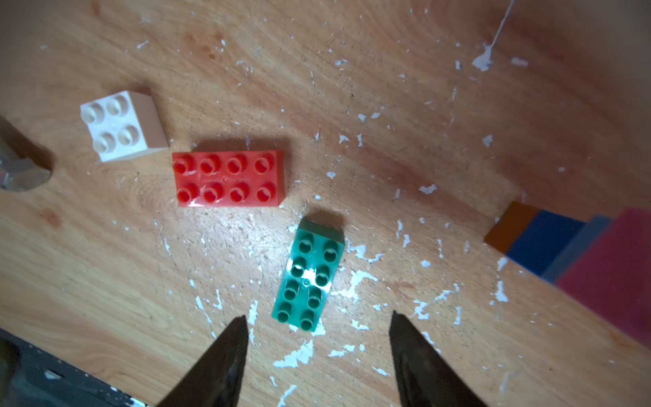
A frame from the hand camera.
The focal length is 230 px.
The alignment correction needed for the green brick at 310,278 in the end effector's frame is 0.7 cm to the left and 2.1 cm down.
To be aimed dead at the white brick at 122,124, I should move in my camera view up.
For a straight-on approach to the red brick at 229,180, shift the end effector 5.5 cm to the left and 3.6 cm up.
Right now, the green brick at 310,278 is 5.1 cm from the gripper tips.
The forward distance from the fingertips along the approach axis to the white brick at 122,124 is 7.4 cm.
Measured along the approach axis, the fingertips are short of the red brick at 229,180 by 6.4 cm.
